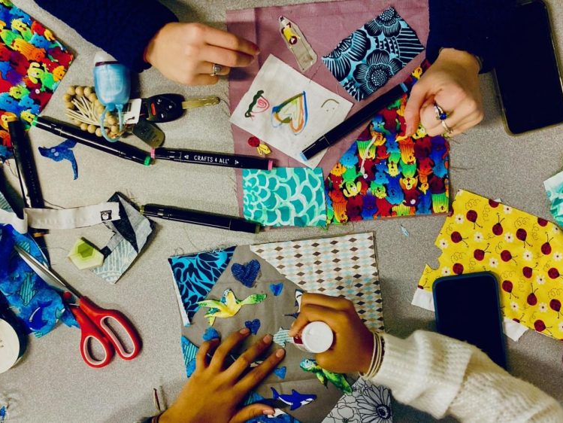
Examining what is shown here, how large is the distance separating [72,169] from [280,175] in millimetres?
373

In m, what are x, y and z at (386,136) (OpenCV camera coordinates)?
(0.18, -0.13, 0.77)

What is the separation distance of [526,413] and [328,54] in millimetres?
646

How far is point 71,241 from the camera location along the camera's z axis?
833 mm

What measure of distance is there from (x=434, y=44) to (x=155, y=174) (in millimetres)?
515

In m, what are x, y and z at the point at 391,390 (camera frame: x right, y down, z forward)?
(0.18, 0.29, 0.73)

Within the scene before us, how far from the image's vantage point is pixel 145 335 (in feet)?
2.73

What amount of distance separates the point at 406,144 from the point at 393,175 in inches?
2.3

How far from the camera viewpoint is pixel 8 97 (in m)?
0.80

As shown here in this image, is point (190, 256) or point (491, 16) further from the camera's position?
point (190, 256)

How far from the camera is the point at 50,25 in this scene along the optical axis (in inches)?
31.4

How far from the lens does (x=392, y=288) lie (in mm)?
795

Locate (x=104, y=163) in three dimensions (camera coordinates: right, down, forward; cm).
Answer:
(-31, -8, 82)

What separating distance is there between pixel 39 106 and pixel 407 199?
0.66 metres

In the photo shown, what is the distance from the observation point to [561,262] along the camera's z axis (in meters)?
0.75

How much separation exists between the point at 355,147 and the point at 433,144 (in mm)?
133

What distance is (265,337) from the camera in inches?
31.5

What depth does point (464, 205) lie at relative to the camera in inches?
30.5

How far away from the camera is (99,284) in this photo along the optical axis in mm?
833
